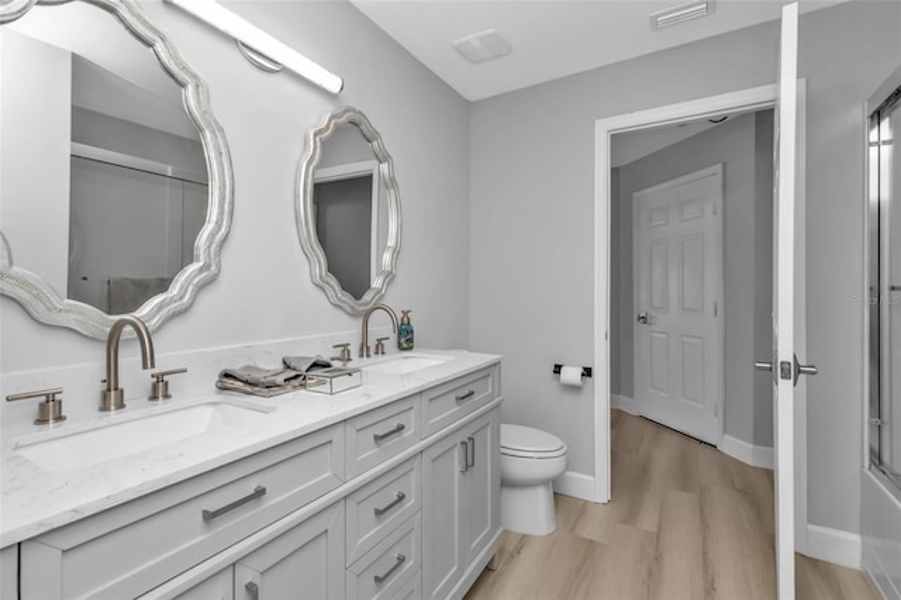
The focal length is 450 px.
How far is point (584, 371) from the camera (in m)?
2.562
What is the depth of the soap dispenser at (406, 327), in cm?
216.6
